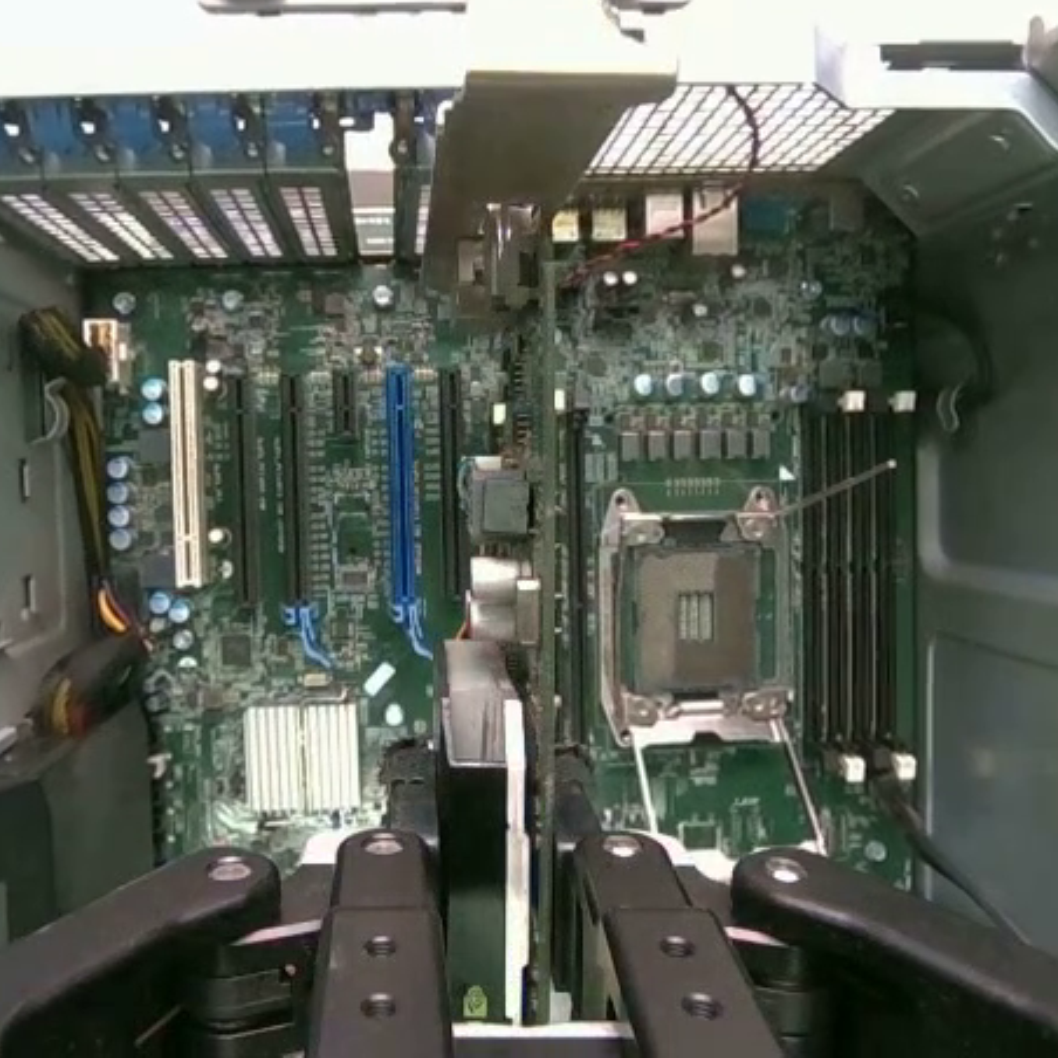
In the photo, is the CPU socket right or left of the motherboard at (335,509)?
right
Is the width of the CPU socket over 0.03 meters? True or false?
True
